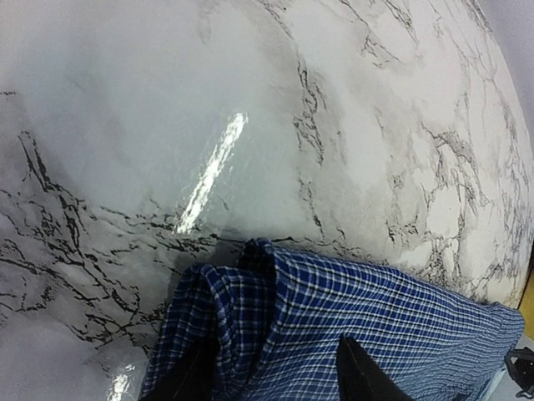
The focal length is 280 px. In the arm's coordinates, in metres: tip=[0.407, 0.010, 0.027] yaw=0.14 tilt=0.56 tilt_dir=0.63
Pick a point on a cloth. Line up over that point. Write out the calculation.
Cloth: at (277, 311)
Where the gripper would land: (271, 349)
Offset right in the image ~ 0.002 m
Offset up in the image ~ 0.017 m
Image right, in the arm's axes = (cos(yaw), sin(yaw)) = (cos(0.14), sin(0.14)) = (0.990, 0.140)
Image up, in the arm's axes = (-sin(yaw), cos(yaw)) = (-0.140, 0.990)
Move = offset right * image right + offset up * image up = 0.002 * (0.990, 0.140) + 0.017 * (-0.140, 0.990) = (0.000, 0.017) m
Target = tip + move = (0.407, 0.010) + (0.000, 0.017) = (0.407, 0.027) m
Length of the move = sqrt(0.000**2 + 0.017**2) = 0.017 m
Lined up to begin with (within 0.02 m)? 0.017 < 0.02, so yes
